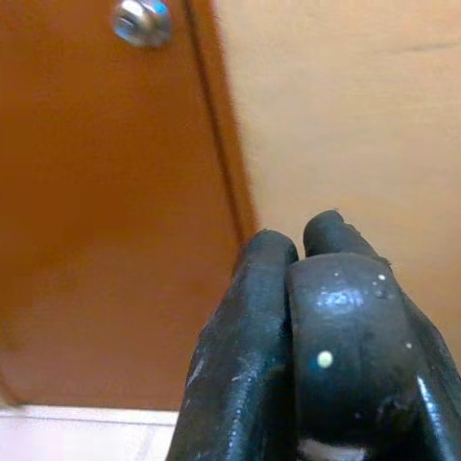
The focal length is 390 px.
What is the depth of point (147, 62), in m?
0.512
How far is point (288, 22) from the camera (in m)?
0.462
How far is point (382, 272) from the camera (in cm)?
6.5
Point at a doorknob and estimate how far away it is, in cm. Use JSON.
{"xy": [142, 20], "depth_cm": 46.2}
